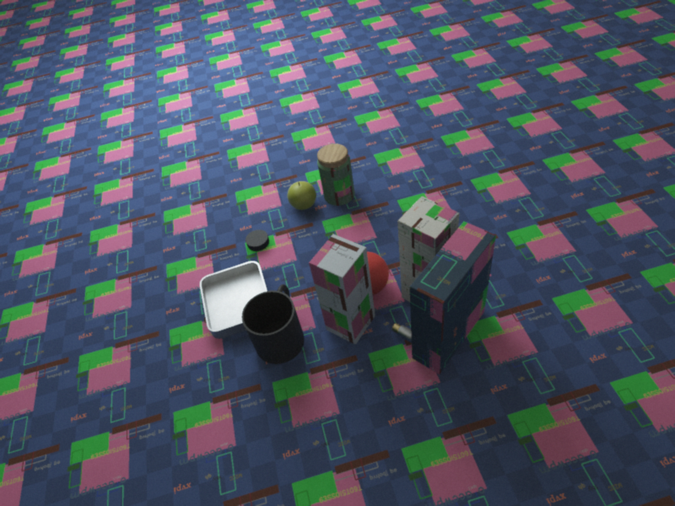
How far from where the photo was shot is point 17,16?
210.6cm

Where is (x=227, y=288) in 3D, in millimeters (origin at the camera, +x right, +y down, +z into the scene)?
(-218, 71, 1018)

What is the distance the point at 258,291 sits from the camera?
100.4 centimetres

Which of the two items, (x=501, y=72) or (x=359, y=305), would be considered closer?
(x=359, y=305)

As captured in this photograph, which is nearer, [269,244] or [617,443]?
[617,443]

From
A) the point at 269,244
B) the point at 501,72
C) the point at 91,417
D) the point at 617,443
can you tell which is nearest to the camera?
the point at 617,443

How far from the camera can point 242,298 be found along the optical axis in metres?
0.998

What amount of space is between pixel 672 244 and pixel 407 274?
510 mm

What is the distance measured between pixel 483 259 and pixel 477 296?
90 mm

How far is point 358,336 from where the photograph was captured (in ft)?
2.945

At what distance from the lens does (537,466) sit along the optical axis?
735 mm

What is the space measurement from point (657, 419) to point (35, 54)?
2.124m

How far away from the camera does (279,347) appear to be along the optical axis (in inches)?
33.77

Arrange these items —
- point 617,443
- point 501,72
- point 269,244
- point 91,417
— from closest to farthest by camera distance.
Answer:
point 617,443
point 91,417
point 269,244
point 501,72

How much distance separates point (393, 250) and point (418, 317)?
28.9cm

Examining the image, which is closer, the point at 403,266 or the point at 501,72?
the point at 403,266

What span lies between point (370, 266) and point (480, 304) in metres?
0.199

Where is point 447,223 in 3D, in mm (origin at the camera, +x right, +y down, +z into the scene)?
(168, -46, 784)

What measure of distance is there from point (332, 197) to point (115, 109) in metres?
0.829

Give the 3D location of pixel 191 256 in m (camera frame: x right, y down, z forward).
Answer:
(-0.310, 0.008, 1.092)

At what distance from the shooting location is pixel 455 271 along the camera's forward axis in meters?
0.725

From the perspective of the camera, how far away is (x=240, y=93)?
1.498m

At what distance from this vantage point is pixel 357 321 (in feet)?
2.855
